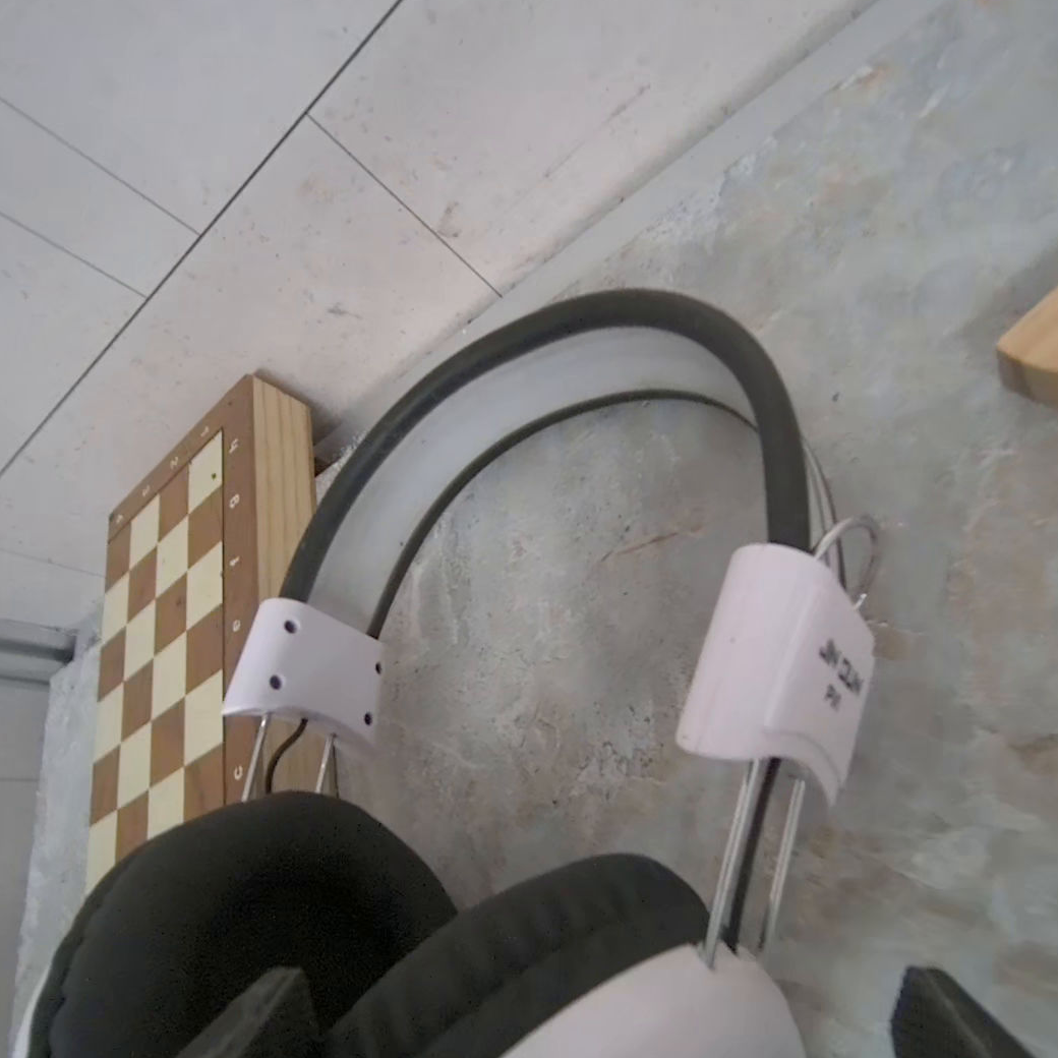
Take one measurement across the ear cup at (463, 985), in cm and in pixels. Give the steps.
True span ≈ 1.8 cm
Edges: (430, 939), (509, 1048)
Apparent span = √((509 − 430)² + (1048 − 939)²) = 135 px
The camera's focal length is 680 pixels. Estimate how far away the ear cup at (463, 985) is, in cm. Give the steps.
Depth = focal length × true span ÷ apparent span = 680 × 1.8 ÷ 135 = 9.1 cm
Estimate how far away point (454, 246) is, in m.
0.26
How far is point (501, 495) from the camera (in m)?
0.23
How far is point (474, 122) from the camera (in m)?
0.22
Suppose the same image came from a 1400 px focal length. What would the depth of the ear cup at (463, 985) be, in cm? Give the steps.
Depth = focal length × true span ÷ apparent span = 1400 × 1.8 ÷ 135 = 18.7 cm
